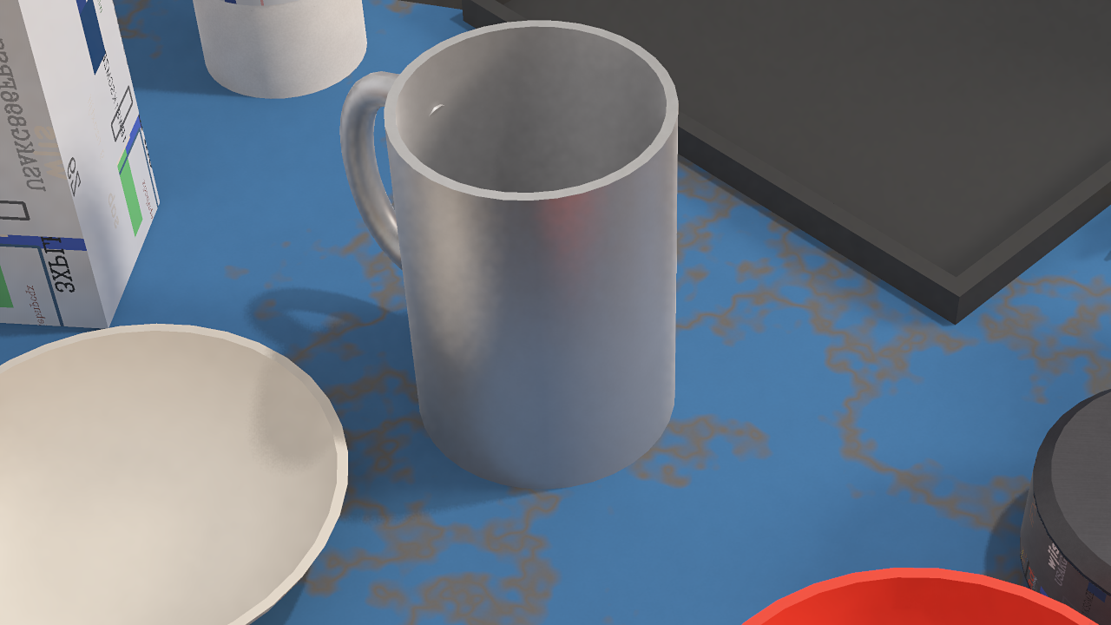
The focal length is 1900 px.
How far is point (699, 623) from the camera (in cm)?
50.8
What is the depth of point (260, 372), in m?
0.553
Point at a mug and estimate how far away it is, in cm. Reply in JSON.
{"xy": [529, 273], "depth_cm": 48.7}
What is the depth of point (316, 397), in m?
0.539
